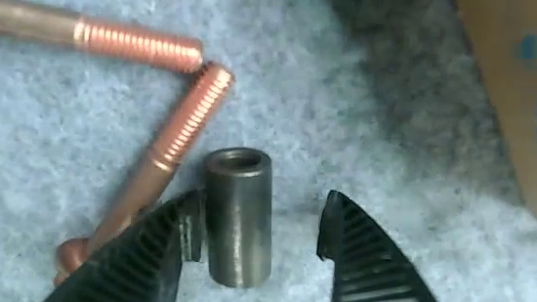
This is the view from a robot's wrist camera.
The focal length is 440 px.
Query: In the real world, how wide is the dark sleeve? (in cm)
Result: 1.6 cm
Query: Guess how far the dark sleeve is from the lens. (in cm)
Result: 10.7 cm
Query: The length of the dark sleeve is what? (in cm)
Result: 3.6 cm
